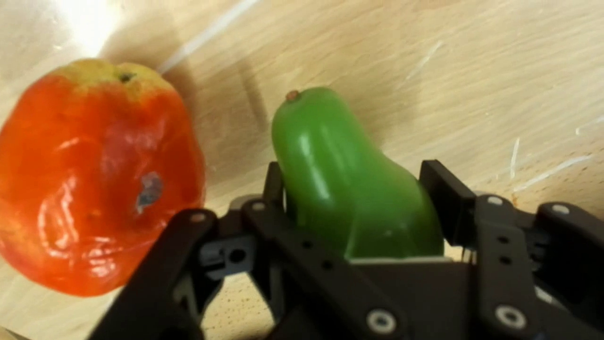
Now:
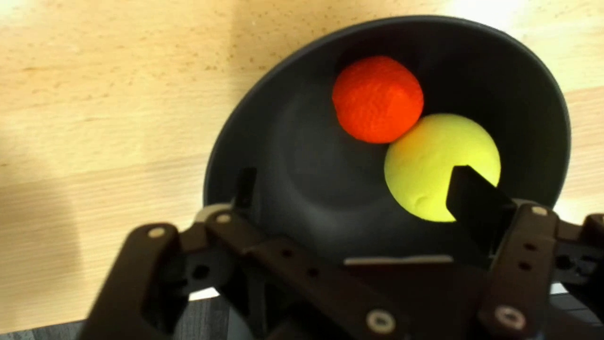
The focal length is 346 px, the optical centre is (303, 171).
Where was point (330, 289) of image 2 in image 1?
on the gripper
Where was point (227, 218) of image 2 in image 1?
on the gripper
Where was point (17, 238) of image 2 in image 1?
out of view
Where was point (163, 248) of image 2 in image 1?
on the gripper
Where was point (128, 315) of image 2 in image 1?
on the gripper
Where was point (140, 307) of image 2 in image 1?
on the gripper
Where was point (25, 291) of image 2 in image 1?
out of view
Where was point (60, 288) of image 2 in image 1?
out of view
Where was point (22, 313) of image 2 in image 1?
out of view
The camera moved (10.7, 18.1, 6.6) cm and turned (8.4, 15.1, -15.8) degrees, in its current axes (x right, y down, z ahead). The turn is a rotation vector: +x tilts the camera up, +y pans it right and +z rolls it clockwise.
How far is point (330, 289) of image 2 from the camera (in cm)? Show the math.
Match in image 1: it moves with the camera, so can't triangulate
Depth ≈ 7.6 cm
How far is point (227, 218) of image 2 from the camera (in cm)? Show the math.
Match in image 1: it moves with the camera, so can't triangulate
Depth ≈ 11.2 cm
